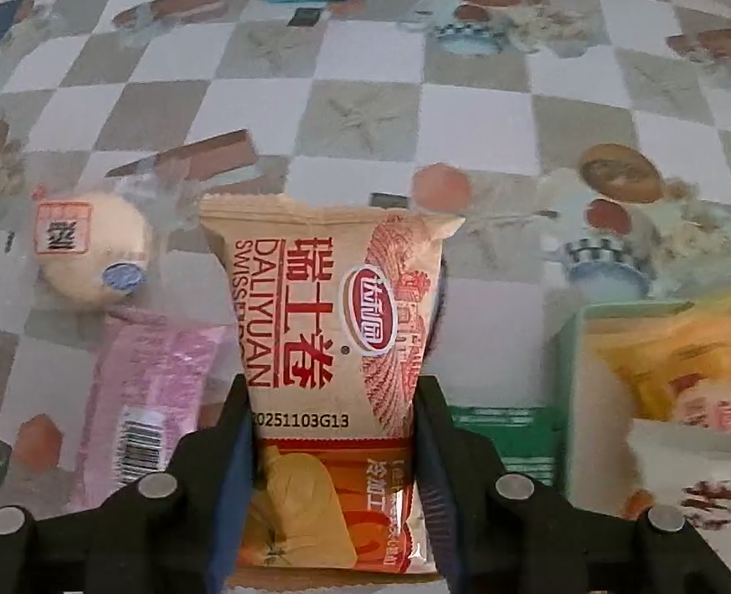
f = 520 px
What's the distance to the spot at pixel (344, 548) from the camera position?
10.8 cm

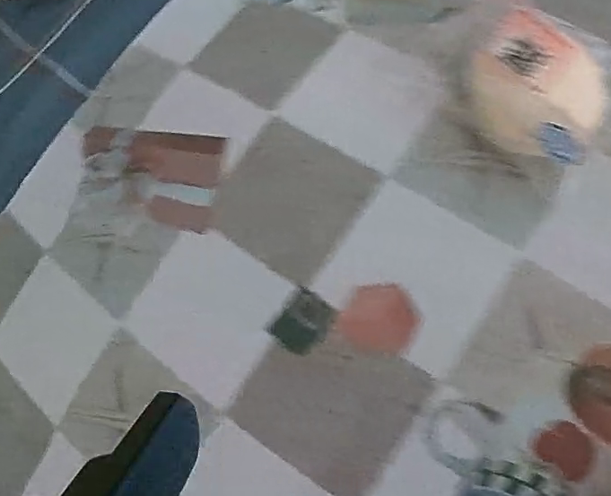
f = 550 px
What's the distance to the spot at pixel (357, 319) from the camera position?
22.1 cm

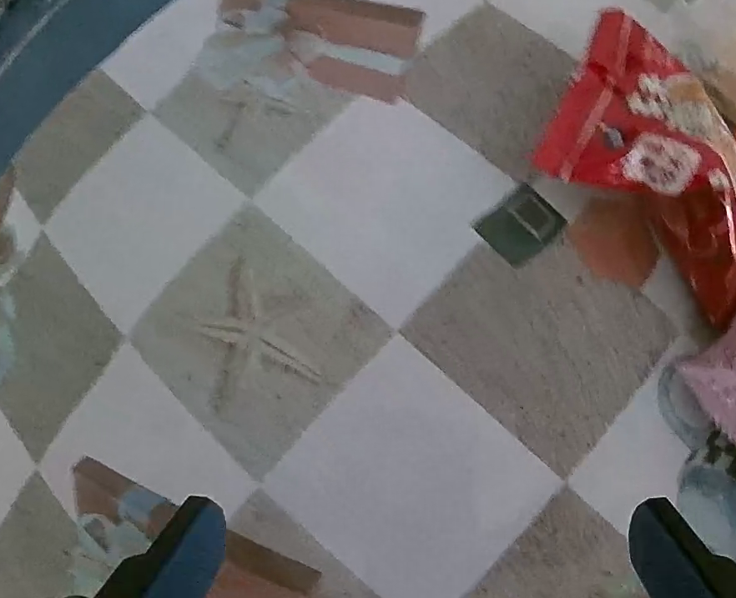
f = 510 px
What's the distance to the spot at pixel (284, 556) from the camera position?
13.7 cm

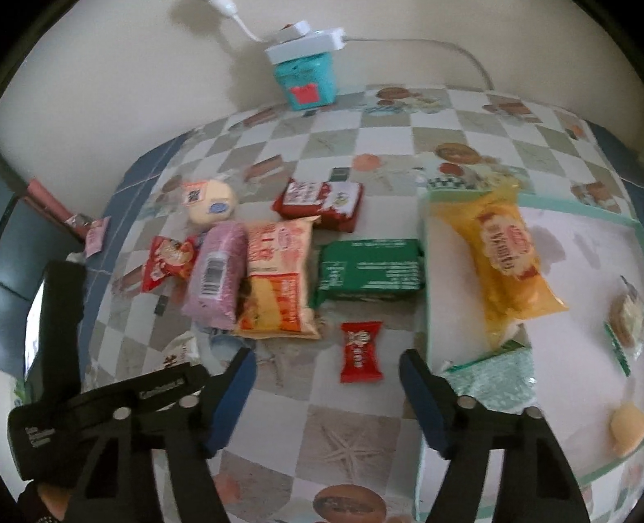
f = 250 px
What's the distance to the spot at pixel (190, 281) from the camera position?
19.5 cm

